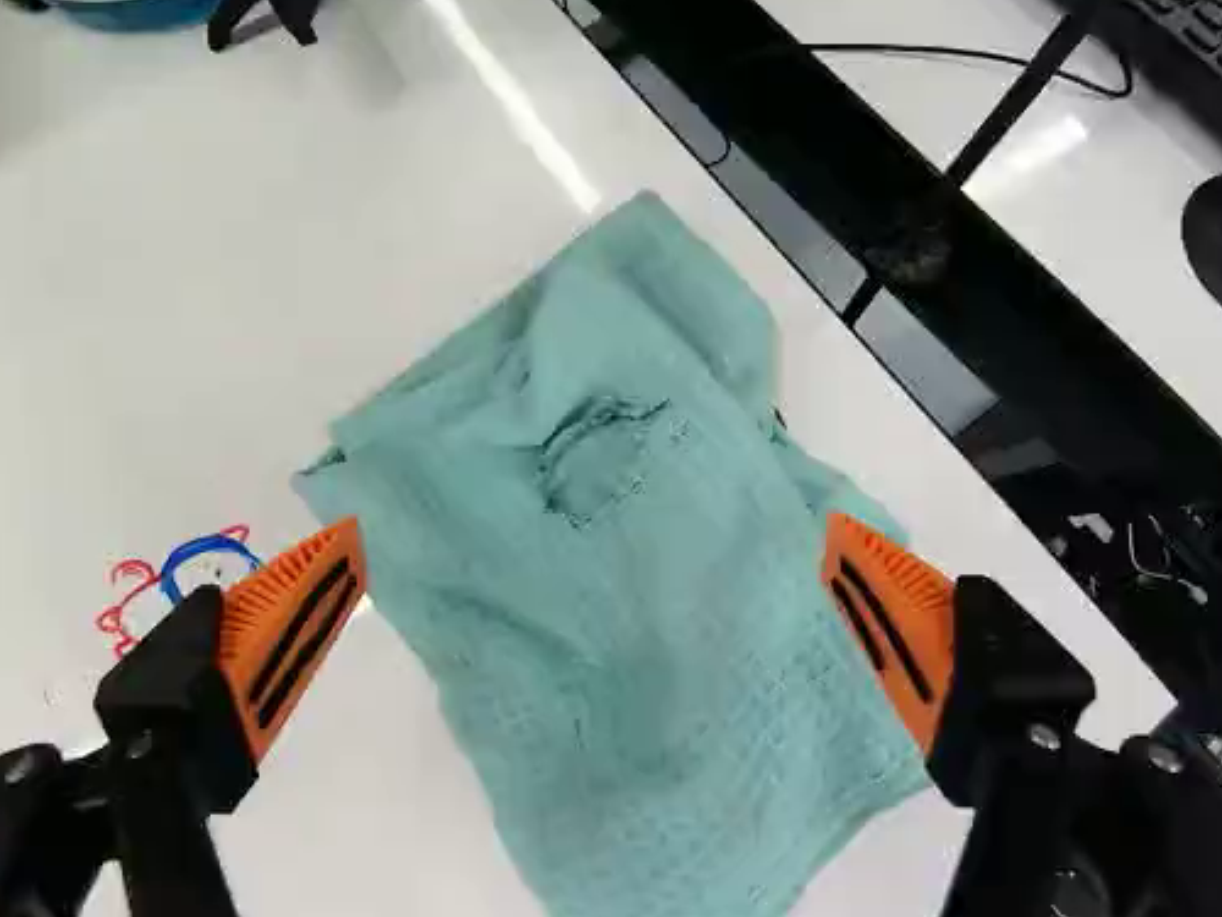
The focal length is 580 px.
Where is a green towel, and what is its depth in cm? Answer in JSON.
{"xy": [646, 698], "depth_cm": 20.7}
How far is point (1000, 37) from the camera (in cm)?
30.7
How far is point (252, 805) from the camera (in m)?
0.220
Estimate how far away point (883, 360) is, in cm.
26.5
